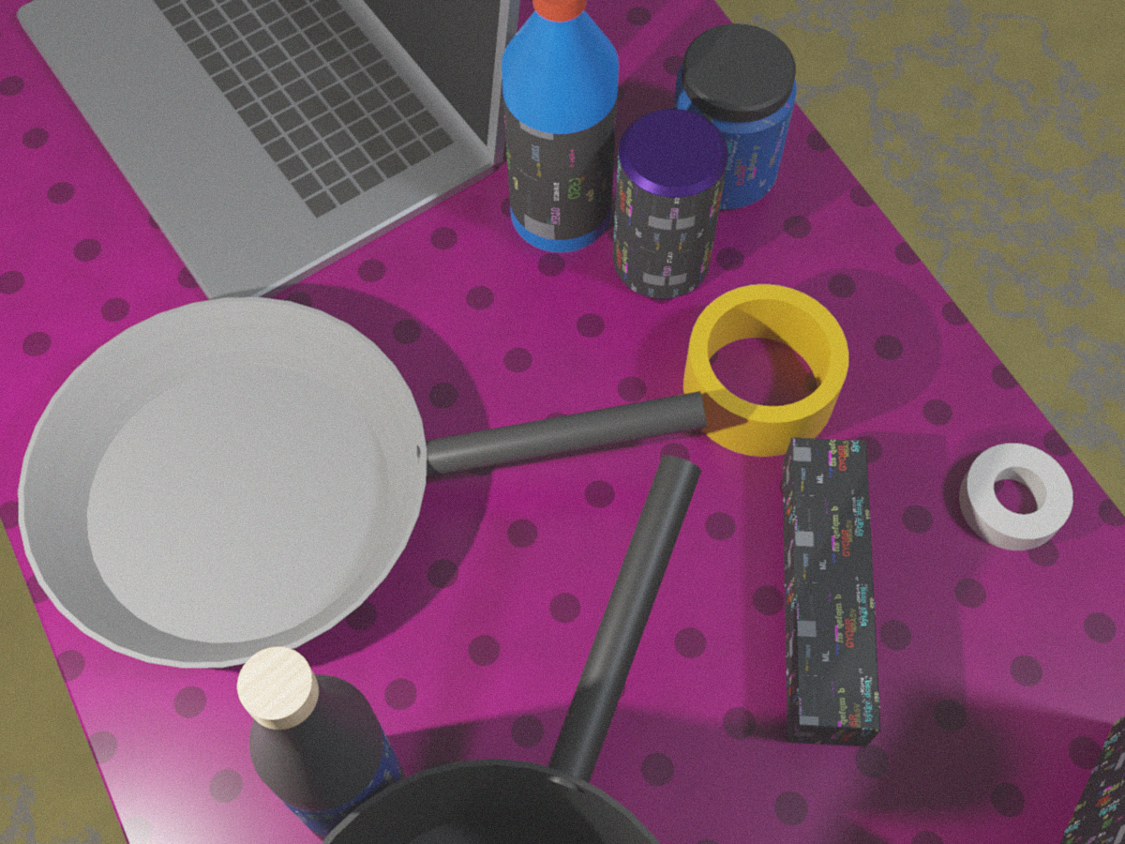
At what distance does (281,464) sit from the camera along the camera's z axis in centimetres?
83.9

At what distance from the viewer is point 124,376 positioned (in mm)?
843

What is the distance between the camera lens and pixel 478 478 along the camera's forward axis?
2.753 ft

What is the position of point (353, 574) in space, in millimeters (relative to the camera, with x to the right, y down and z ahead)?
(-126, 92, 807)

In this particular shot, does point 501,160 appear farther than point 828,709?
Yes

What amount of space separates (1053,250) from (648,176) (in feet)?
4.127

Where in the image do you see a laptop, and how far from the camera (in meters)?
(283, 118), 0.950 meters

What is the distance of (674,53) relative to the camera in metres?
0.992

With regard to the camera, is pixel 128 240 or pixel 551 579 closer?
pixel 551 579

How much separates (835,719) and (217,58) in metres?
0.633

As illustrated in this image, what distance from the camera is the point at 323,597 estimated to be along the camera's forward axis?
800 mm

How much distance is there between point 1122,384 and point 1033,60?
557 mm

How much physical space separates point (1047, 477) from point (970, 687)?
5.49 inches

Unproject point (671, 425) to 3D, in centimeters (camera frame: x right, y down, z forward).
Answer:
(6.4, 0.2, 78.1)

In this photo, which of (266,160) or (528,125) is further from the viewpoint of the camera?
(266,160)

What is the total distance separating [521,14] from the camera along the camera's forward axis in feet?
3.313

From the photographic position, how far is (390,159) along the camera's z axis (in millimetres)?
934

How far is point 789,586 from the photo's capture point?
2.572 ft
